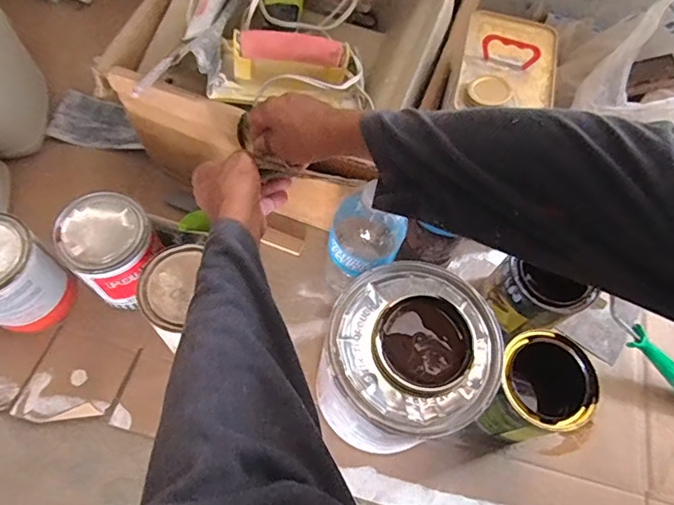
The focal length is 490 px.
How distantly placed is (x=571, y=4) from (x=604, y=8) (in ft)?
0.189

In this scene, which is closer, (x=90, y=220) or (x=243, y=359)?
(x=243, y=359)

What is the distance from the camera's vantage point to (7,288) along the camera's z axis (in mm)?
544

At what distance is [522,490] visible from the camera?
60.6cm

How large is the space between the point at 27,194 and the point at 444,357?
64.9cm

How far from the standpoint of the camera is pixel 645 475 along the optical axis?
0.625m

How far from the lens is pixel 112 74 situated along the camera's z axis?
59.7 cm

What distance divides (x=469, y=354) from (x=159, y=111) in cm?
45.4

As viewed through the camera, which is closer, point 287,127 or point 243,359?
point 243,359

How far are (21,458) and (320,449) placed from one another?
0.455m

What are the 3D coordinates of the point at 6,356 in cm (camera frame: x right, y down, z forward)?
(-42.2, 13.3, 62.8)

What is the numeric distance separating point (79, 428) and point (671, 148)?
2.125 ft

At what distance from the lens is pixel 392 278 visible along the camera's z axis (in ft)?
1.602

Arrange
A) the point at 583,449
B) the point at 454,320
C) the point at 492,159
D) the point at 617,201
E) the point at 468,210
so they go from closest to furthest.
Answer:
the point at 617,201
the point at 492,159
the point at 468,210
the point at 454,320
the point at 583,449

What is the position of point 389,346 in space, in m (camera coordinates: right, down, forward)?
(0.049, 0.087, 0.459)

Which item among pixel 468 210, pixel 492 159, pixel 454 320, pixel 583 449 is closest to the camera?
pixel 492 159

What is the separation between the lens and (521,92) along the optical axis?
1.832ft

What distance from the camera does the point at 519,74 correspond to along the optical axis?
1.865 feet

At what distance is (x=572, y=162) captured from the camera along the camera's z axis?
1.036 feet

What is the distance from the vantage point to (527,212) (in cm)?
35.2

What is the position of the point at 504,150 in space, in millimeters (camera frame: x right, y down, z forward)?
(117, -72, 348)

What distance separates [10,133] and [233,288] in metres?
0.560

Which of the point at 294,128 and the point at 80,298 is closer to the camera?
the point at 294,128
